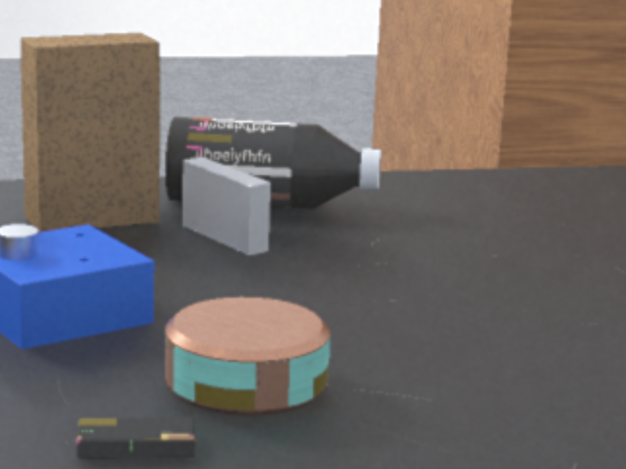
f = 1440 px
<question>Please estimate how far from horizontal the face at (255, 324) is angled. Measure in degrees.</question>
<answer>0</answer>
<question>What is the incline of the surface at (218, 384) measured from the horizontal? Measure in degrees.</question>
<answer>90</answer>
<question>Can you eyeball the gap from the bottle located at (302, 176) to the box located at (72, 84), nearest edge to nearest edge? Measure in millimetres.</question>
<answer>14</answer>
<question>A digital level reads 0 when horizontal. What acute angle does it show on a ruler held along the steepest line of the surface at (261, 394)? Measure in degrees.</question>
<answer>90</answer>
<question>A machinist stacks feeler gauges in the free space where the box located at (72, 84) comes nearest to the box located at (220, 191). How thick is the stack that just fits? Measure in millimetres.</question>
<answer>19</answer>
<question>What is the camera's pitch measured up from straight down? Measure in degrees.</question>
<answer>73</answer>
